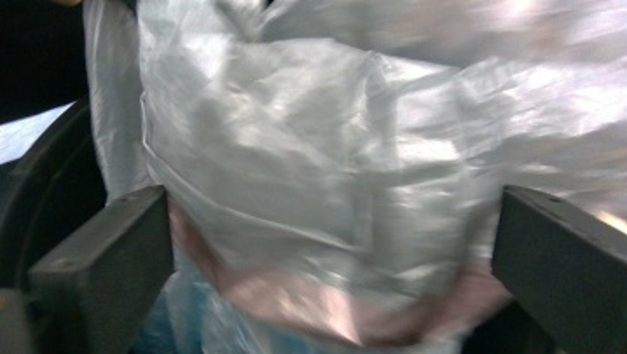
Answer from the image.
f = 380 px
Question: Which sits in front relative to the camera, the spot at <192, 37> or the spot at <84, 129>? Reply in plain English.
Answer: the spot at <192, 37>

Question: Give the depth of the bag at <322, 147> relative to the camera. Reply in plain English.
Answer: Around 99 mm.

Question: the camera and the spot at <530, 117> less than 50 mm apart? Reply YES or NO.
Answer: NO

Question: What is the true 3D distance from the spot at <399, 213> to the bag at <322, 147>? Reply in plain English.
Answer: Roughly 26 mm in a straight line.

